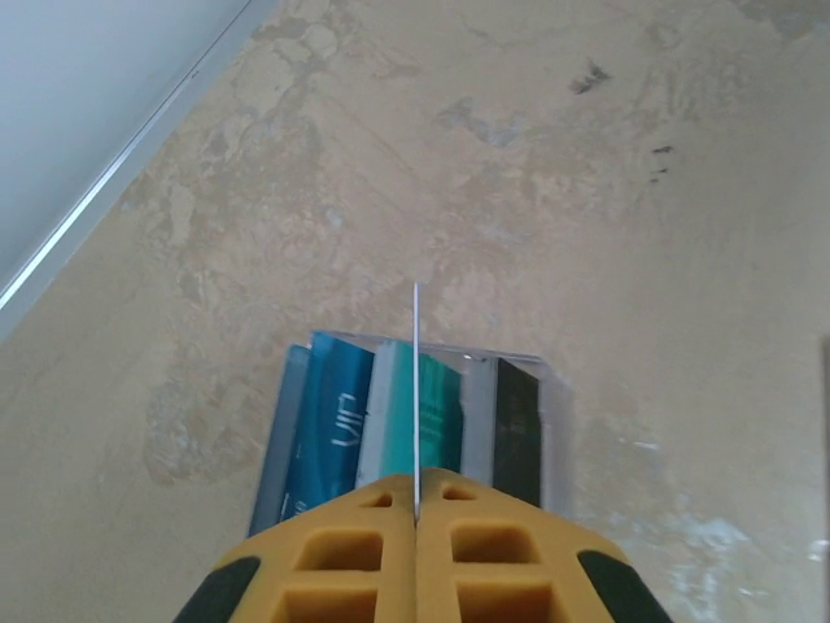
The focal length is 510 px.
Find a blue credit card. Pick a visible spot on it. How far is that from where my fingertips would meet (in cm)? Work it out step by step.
Where the fingertips would meet: pixel (414, 492), depth ~ 9.4 cm
Blue credit card: pixel (335, 392), depth ~ 20.0 cm
Ahead = object depth - fingertip depth = 20.0 - 9.4 = 10.6 cm
Right of the fingertips ~ -3.0 cm
Down from the fingertips ~ -0.1 cm
Straight-line distance = sqrt(ahead**2 + right**2 + down**2) = sqrt(10.6**2 + (-3.0)**2 + (-0.1)**2) = 11.0 cm
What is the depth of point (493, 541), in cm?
7.2
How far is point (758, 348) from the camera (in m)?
0.25
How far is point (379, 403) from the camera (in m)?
0.19
